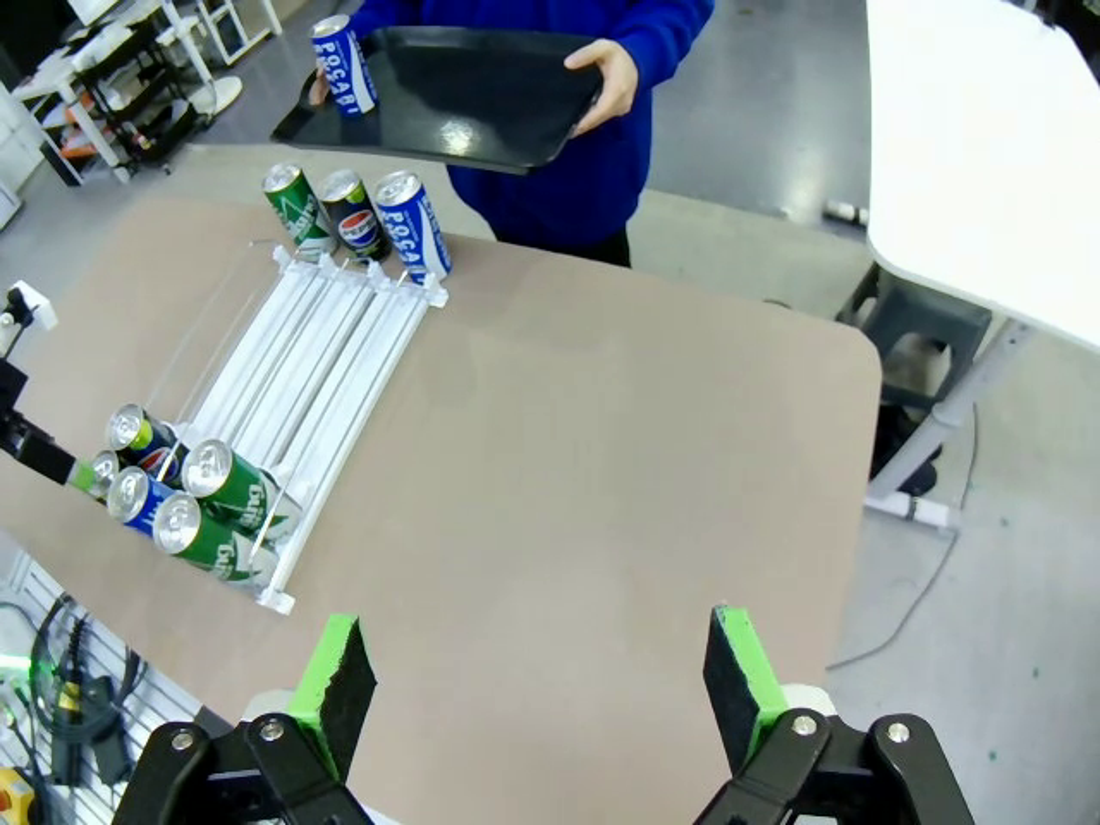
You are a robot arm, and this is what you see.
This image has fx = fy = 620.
narrower than 0.07 metres, the can seen at (403, 201)?
yes
Which is further off, the rack seen at (296, 387) or the dark stool?
the dark stool
how far away is the black tray from the camera in this shot
Round it.
0.59 metres
Estimate the distance from the camera to the can seen at (403, 201). Round it.
0.58 metres
What's the 3D distance the dark stool seen at (949, 322) to the rack seen at (296, 387)? Round it.
1.27 metres
